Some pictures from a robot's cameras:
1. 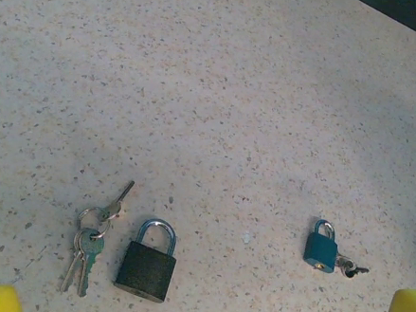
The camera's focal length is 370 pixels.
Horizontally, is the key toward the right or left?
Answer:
left
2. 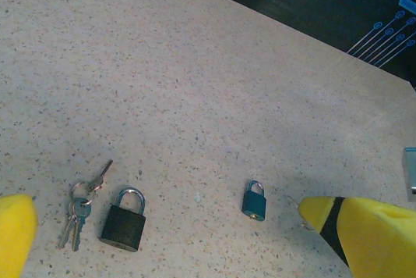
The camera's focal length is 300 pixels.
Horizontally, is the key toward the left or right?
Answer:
left
